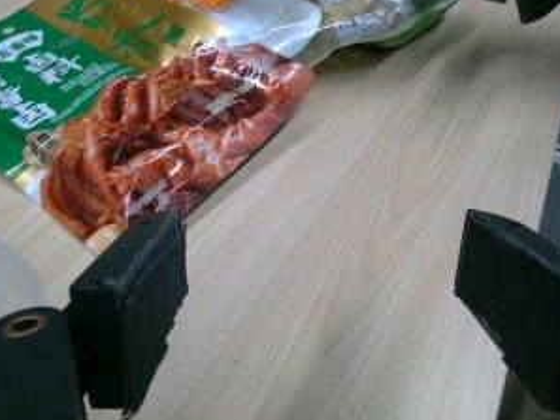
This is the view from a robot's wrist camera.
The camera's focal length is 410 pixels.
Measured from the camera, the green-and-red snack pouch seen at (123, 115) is 24 centimeters away.
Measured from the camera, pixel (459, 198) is 23 centimeters away.
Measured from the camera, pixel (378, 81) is 30 centimeters away.
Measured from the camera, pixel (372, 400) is 16 centimeters away.
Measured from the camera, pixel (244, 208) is 22 centimeters away.
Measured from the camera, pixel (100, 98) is 25 centimeters away.
